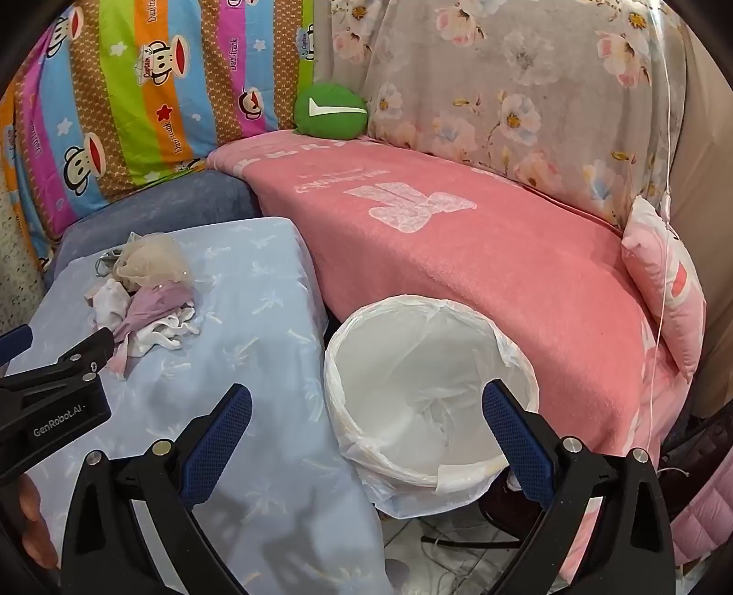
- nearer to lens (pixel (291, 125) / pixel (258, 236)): pixel (258, 236)
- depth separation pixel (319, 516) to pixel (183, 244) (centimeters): 30.7
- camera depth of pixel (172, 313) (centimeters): 31.4
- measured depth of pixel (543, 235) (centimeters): 54.1
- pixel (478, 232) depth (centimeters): 51.3
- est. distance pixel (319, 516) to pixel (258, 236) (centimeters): 48.6
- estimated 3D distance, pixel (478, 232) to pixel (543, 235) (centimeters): 18.1
